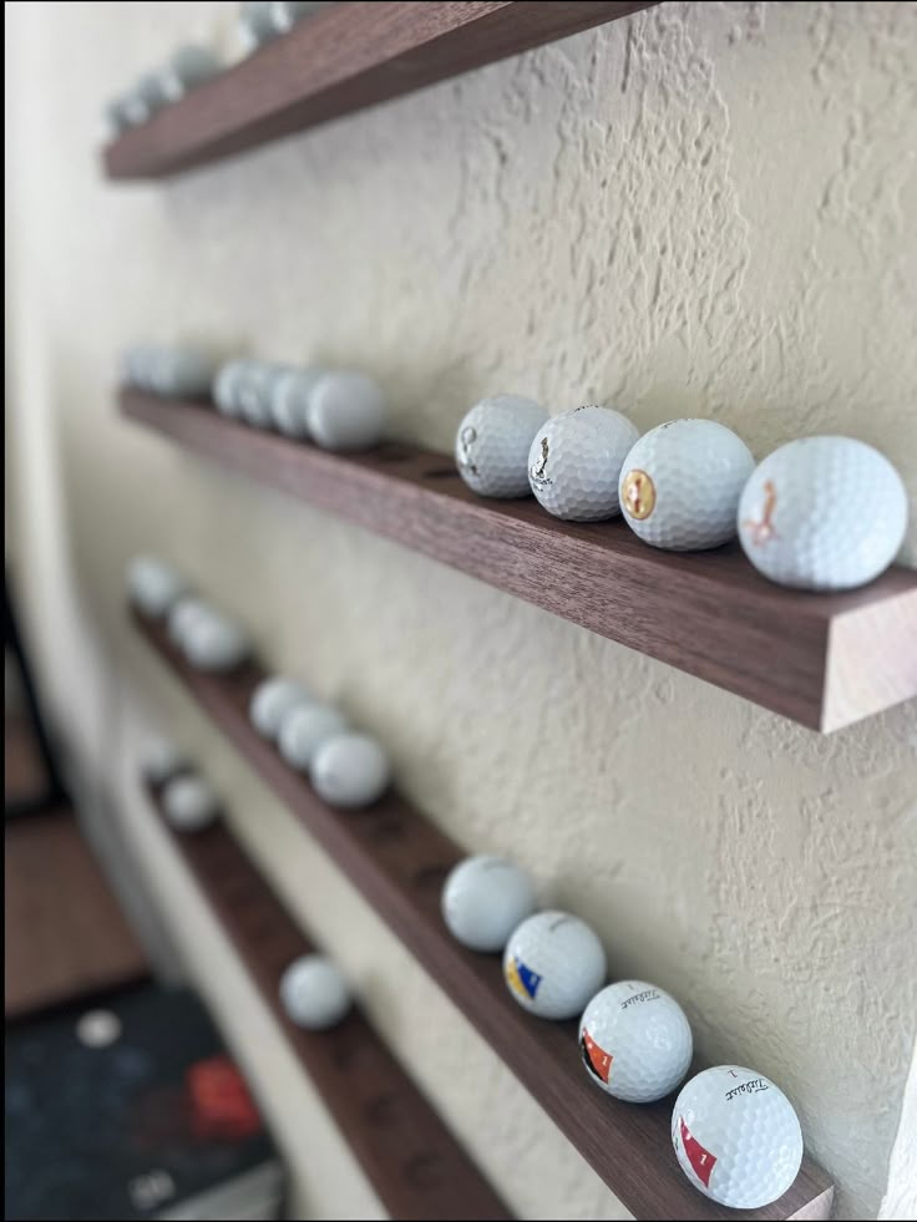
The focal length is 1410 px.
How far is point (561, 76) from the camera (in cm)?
47.7
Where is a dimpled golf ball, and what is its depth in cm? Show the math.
Pixel: (822, 515)
Edges: (739, 531), (906, 497)
Size in pixels = √((906 − 739)² + (531 − 497)²) = 170 px
Physical size ≈ 4.5 cm
Distance = focal length × physical size / size in pixels = 1410 × 4.5 / 170 = 37.3 cm
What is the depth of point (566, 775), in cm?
54.4
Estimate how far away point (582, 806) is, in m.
0.539
